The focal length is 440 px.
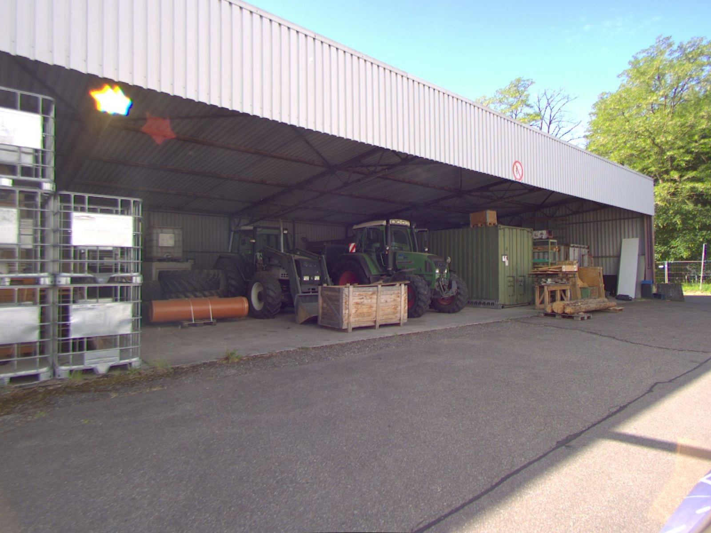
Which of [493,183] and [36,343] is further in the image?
[493,183]

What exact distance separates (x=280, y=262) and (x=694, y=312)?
42.1ft

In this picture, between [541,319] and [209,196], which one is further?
[209,196]

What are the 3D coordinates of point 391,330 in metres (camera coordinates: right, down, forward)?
(0.80, 1.35, 9.76)

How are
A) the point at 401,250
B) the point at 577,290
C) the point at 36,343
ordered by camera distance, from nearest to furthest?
the point at 36,343 < the point at 401,250 < the point at 577,290

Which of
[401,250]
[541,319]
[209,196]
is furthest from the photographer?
[209,196]

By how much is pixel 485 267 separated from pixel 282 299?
759 cm

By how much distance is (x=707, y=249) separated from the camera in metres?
28.1

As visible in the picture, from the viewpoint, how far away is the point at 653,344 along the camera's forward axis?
26.8 ft

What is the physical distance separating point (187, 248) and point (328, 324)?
13.1 metres

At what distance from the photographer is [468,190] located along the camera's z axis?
2025 cm

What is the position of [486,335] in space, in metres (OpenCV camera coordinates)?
(2.79, 1.41, 9.38)

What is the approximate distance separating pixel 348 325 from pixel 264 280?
11.5 ft

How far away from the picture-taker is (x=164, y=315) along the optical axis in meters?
10.4

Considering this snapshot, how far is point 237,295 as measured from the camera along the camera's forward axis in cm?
1389

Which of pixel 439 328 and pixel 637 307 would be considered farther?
pixel 637 307

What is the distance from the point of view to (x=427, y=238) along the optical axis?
48.6 feet

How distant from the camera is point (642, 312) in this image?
44.4ft

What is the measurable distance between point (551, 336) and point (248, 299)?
26.4ft

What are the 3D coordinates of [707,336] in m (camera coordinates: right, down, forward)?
(7.19, 1.38, 8.96)

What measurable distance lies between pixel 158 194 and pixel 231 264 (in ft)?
21.8

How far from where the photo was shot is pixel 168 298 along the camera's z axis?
1206cm

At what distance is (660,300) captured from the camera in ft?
60.4
